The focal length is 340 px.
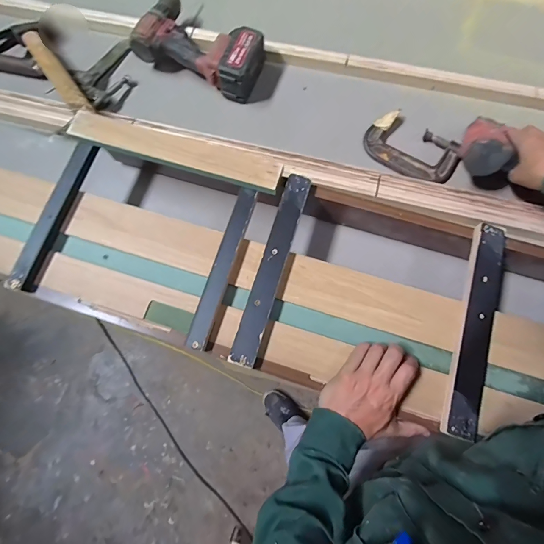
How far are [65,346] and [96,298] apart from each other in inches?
41.04

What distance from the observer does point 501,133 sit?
52.6cm

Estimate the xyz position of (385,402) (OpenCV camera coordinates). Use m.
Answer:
(0.138, 0.158, 0.407)

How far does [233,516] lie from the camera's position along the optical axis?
3.825ft

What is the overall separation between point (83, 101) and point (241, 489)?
1248 millimetres

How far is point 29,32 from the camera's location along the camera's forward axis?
65.5 cm

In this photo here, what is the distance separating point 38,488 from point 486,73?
1807 millimetres

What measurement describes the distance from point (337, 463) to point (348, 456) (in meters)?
0.017

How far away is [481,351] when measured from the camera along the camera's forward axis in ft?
1.455

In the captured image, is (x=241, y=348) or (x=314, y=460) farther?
(x=241, y=348)

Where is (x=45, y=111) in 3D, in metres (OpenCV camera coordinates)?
(-0.432, -0.308, 0.642)

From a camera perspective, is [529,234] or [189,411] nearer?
[529,234]

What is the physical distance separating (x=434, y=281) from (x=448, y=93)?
1.234 ft

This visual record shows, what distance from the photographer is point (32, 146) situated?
0.658 meters

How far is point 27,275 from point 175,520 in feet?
3.557

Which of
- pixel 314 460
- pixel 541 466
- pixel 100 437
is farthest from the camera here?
pixel 100 437

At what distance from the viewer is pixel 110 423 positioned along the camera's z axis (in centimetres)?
126.0

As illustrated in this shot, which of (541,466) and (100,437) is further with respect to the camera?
(100,437)

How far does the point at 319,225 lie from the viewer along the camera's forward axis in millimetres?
595

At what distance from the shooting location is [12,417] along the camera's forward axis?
1.256m

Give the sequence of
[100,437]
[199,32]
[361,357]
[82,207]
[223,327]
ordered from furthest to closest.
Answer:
[100,437], [199,32], [82,207], [223,327], [361,357]

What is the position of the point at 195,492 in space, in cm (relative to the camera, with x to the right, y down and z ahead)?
(-27.4, 78.5, 119.5)

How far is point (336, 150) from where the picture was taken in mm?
879
